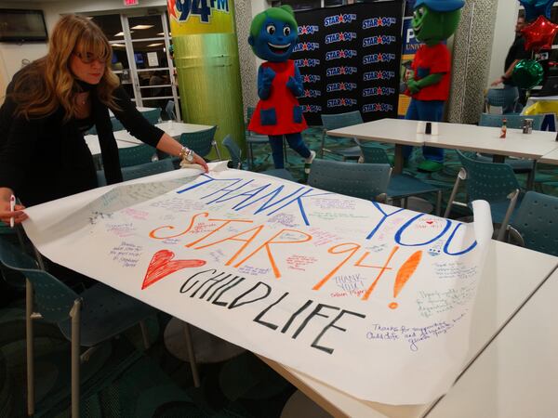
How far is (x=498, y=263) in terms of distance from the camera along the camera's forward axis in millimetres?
1140

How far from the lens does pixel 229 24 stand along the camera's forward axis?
4926mm

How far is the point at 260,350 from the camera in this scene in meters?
0.82

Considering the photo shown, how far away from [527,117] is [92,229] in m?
3.64

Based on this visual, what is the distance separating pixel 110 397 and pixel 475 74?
6.67 m

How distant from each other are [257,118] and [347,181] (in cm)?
206

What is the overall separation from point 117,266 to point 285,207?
2.34 ft

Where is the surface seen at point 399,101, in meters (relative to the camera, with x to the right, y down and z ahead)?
(2.27, -2.02, 7.15)

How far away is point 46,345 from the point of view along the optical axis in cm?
212

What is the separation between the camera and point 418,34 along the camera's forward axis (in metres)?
4.17

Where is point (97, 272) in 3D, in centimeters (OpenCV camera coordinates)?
(-58, 20, 121)

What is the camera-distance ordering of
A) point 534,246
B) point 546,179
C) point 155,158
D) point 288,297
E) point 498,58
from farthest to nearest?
point 498,58, point 546,179, point 155,158, point 534,246, point 288,297

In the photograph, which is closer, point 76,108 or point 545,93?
point 76,108

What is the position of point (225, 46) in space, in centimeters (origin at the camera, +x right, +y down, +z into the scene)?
(-69, -210, 491)

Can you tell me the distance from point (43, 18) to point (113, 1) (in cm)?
185

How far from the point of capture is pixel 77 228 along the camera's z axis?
153 cm

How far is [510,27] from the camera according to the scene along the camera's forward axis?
6289mm

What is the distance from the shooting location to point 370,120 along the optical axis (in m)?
7.25

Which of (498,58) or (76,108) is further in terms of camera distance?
(498,58)

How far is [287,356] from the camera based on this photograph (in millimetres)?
801

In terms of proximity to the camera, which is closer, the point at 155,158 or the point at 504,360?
the point at 504,360

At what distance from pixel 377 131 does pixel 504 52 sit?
184 inches

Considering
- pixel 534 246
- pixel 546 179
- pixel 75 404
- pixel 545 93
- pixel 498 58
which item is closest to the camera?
pixel 75 404
